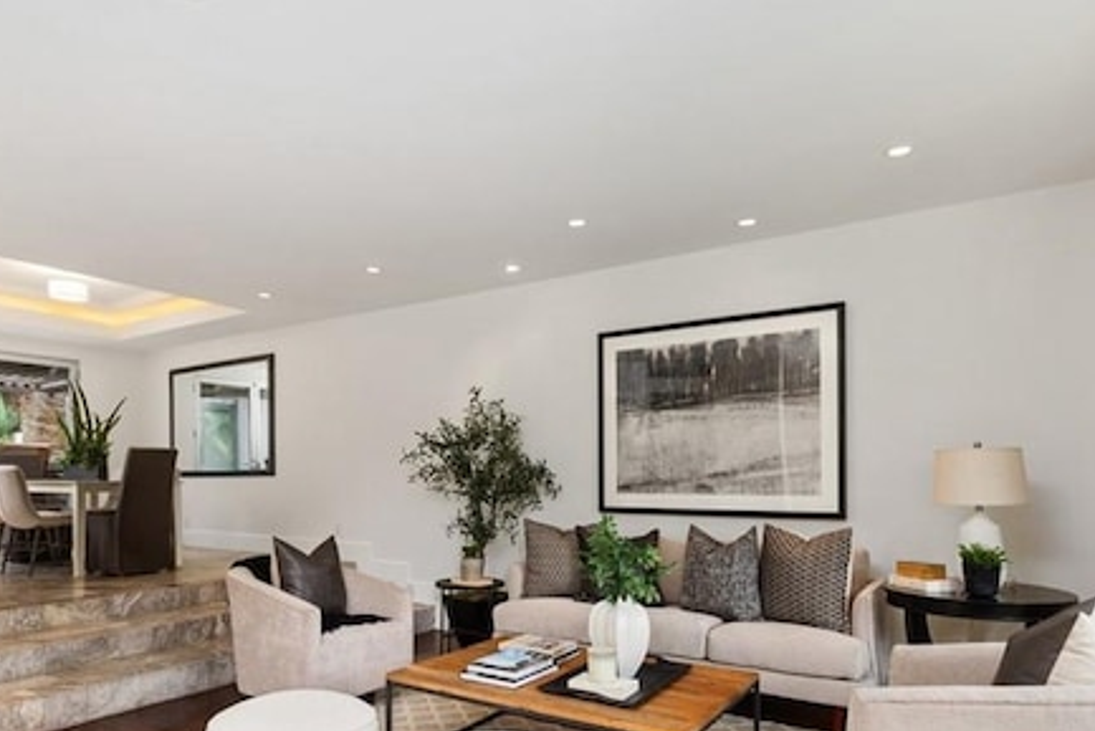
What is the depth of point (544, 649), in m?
3.44
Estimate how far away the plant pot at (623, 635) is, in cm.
295.9
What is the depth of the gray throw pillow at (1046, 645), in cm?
223.2
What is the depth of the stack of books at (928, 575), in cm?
353.7
